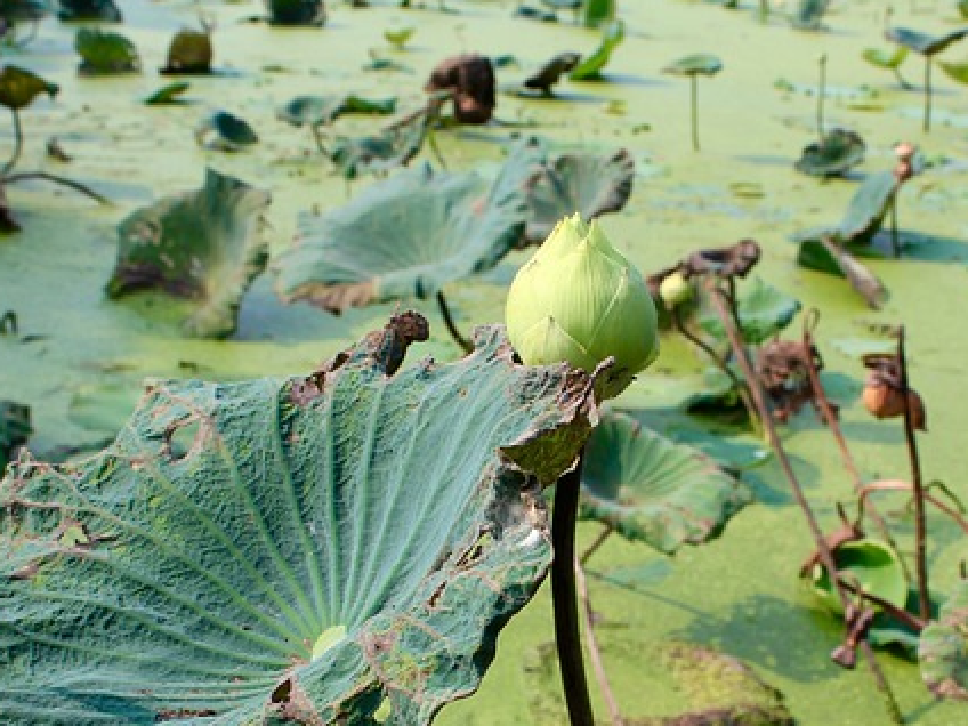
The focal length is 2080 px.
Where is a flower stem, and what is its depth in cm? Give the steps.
Position in the image: (914, 482)
Edge pixels: (900, 329), (928, 617)
Span in the image = √((928 - 900)² + (617 - 329)²) = 289 px
Actual span ≈ 30.1 cm
Distance = focal length × actual span / span in the image = 2080 × 30.1 / 289 = 216.6 cm
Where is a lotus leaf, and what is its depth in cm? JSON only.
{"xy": [256, 599], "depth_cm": 134.3}
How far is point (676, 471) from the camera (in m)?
2.205
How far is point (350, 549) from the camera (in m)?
1.357
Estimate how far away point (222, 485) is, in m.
1.370
